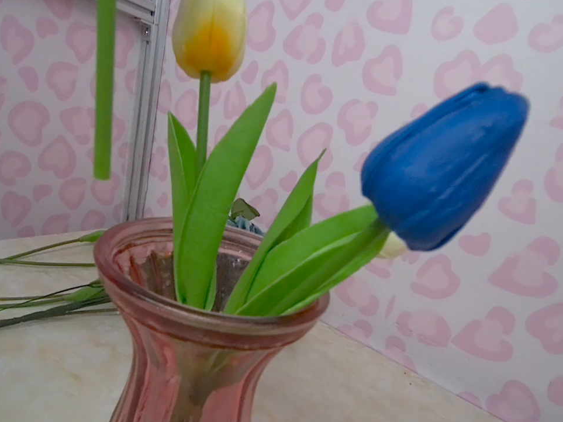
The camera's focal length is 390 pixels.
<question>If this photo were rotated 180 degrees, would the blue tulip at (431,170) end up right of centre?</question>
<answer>No.</answer>
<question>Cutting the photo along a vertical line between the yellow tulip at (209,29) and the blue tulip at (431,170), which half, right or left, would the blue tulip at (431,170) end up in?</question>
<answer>Right.</answer>
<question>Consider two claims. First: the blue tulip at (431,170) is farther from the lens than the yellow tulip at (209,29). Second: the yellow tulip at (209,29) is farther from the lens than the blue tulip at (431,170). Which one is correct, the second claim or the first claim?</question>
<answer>The second claim.</answer>
